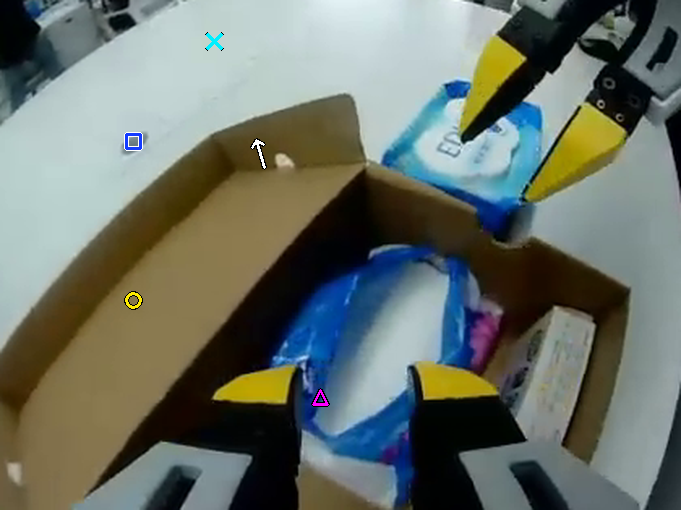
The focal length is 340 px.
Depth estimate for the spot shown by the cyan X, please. roughly 19.2 inches
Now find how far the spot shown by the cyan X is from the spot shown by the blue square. roughly 11.0 inches
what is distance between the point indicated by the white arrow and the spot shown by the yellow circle roughly 5.5 inches
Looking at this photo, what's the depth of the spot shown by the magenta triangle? roughly 5.8 inches
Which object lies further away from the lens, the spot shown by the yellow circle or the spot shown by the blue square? the spot shown by the blue square
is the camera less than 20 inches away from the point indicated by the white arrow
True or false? true
